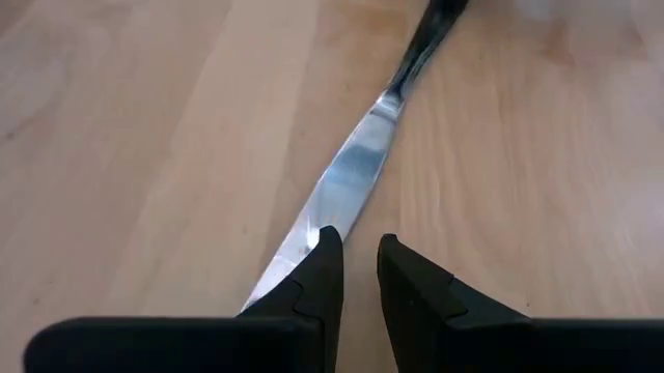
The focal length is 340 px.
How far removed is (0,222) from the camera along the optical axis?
0.377 ft

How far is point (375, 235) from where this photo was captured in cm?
12.2

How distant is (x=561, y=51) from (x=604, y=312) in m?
0.134

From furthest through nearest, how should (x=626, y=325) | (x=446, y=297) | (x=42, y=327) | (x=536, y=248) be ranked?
(x=536, y=248)
(x=42, y=327)
(x=446, y=297)
(x=626, y=325)

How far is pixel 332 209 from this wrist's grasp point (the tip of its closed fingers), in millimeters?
22

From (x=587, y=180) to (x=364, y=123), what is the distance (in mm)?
97

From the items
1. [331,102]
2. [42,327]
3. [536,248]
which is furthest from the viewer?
[331,102]

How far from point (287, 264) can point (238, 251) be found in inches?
0.71

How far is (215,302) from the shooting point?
108 millimetres

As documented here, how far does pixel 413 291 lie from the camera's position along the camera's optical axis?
0.073 m

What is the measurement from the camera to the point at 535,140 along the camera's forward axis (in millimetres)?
147

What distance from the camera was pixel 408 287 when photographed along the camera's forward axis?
75 mm

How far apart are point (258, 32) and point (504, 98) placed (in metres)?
0.123

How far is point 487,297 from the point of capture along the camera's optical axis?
6.4 cm

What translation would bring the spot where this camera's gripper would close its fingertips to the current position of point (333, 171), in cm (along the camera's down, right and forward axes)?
(-2.6, -1.1, 2.2)

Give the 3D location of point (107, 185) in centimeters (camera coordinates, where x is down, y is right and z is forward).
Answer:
(-0.2, -8.4, 12.4)

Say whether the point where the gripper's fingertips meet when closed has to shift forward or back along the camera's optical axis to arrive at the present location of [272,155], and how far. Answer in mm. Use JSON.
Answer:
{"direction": "forward", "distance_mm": 25}

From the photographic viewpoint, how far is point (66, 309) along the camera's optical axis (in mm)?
104

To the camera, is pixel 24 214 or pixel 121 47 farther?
pixel 121 47

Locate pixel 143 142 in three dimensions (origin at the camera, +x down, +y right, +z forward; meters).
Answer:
(-0.019, -0.076, 0.133)

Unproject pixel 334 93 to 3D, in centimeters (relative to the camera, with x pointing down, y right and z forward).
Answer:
(-4.3, 0.0, 15.1)

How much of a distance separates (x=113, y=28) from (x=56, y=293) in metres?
0.125

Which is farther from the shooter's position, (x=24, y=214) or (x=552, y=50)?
(x=552, y=50)

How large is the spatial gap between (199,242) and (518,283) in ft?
0.369

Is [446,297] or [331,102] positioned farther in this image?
[331,102]

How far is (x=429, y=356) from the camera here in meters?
0.069

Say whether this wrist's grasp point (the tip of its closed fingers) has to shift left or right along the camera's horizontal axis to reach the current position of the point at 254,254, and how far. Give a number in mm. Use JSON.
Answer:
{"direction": "left", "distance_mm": 38}
